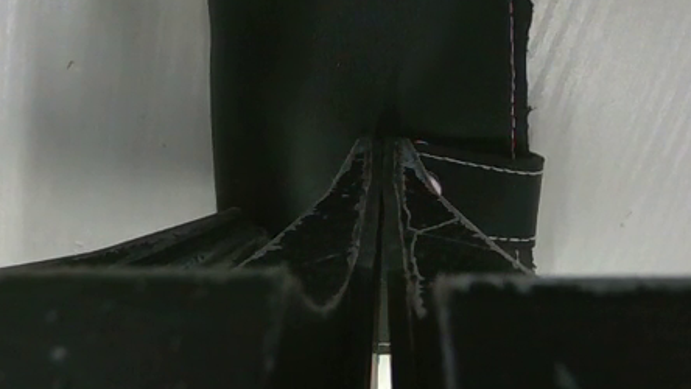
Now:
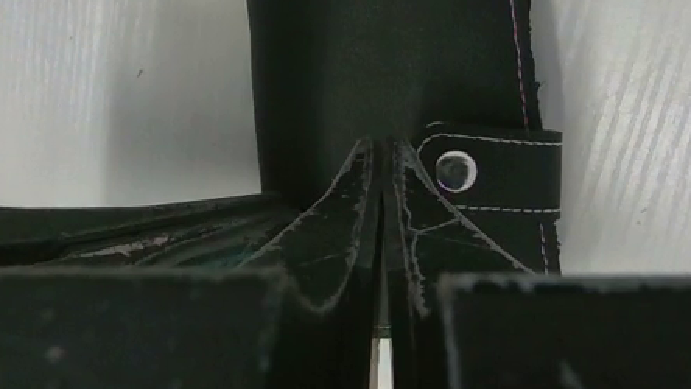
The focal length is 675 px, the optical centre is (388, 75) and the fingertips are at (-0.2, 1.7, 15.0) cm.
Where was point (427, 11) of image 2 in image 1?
[422, 28]
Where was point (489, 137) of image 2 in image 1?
[472, 162]
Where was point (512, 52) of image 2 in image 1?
[507, 75]
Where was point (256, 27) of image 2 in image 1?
[217, 29]
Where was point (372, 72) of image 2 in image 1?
[359, 89]
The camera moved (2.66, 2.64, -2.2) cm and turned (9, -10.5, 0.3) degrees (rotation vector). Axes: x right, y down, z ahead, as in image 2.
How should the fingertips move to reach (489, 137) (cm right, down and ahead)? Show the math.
In image 1: (472, 162)
Lens distortion: small
Corrected for the turn = (472, 162) rotated by (-9, 10.5, -0.3) degrees = (608, 279)
Parallax in y = 279 − 137 = 142 px
Pixels from centre = 279 − 75 = 204 px
Depth = (focal length × move down − pixels from centre × move ahead) / parallax = (675 × 2.64 − 204 × (-2.2)) / 142 = (1782 − (-448.8)) / 142 = 2230.8 / 142 = 15.7 cm
Right of the camera = (x − centre x) × depth / focal length = (489 − 388) × 15.7 / 675 = 2.3 cm
Down from the camera = (y − centre y) × depth / focal length = (137 − 75) × 15.7 / 675 = 1.4 cm
Offset = (right, down, depth) − fingertips = (2.3, 1.4, 15.7) − (-0.2, 1.7, 15.0) = (2.5, -0.3, 0.7) cm
Would closing now pinch that exact spot? maybe
